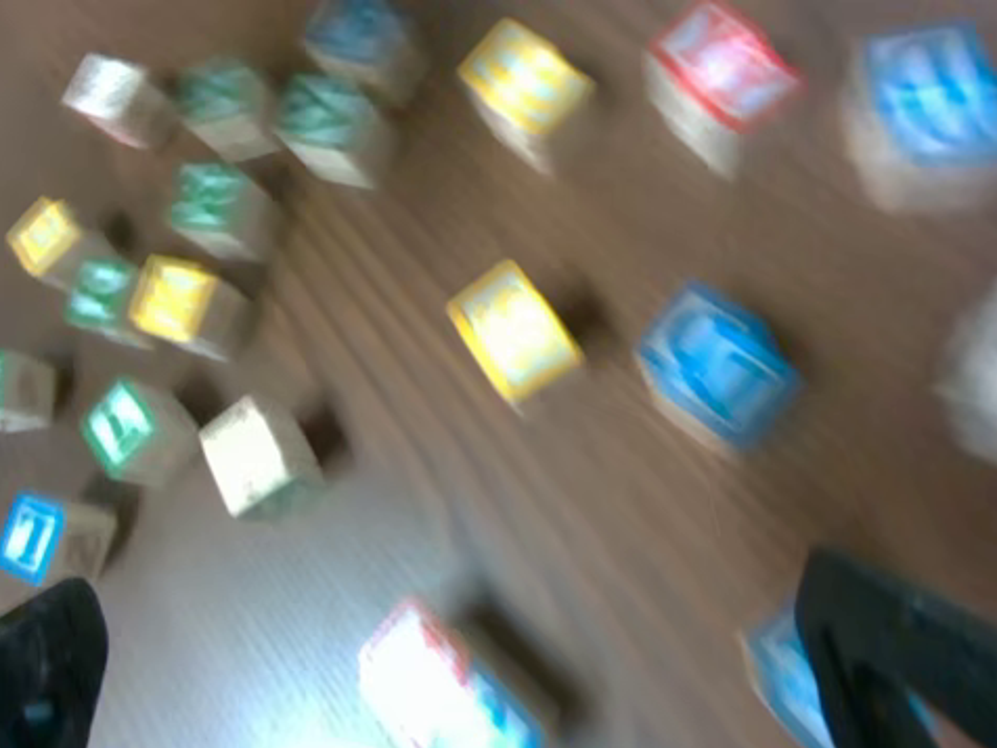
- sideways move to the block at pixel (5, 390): Left: 7.9 inches.
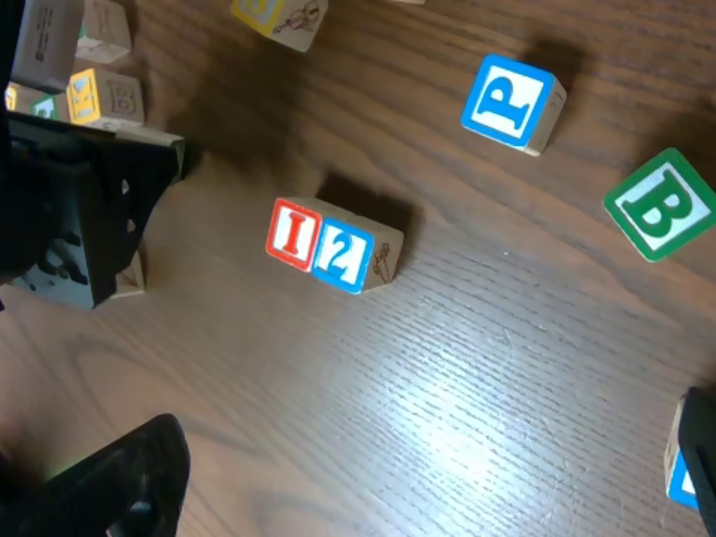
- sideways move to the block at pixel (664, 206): Right: 3.3 inches.
